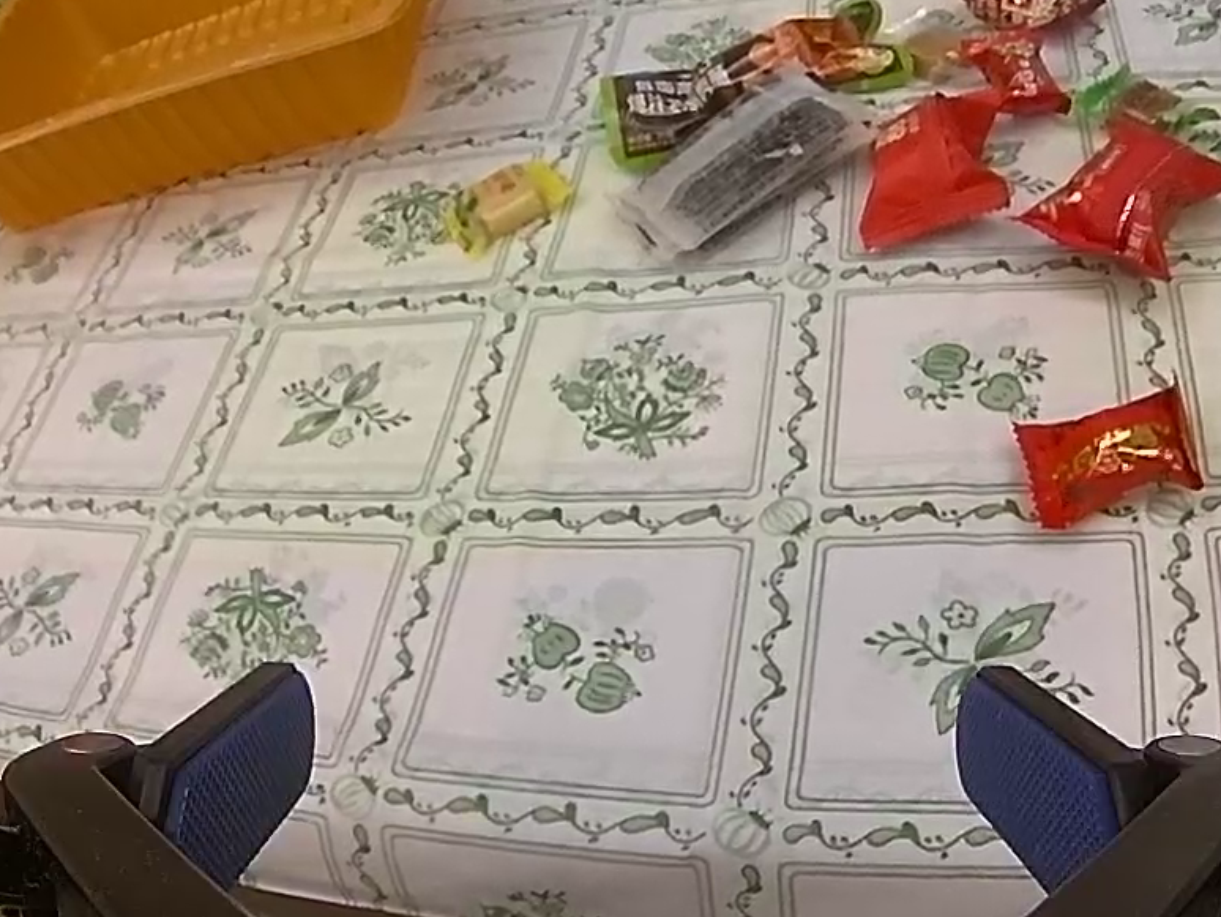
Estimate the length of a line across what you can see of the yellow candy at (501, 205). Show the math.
Actual size ≈ 4.9 cm
Edge pixels: (445, 234), (564, 173)
Apparent size = sqrt((564 - 445)^2 + (234 - 173)^2) = 134 px
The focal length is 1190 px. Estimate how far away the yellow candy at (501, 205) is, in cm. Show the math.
Depth = focal length * actual size / apparent size = 1190 * 4.9 / 134 = 43.5 cm
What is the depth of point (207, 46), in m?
0.588
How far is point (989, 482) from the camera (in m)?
0.300
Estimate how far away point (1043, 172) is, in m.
0.368
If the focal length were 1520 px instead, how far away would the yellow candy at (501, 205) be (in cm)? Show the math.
Depth = focal length * actual size / apparent size = 1520 * 4.9 / 134 = 55.6 cm
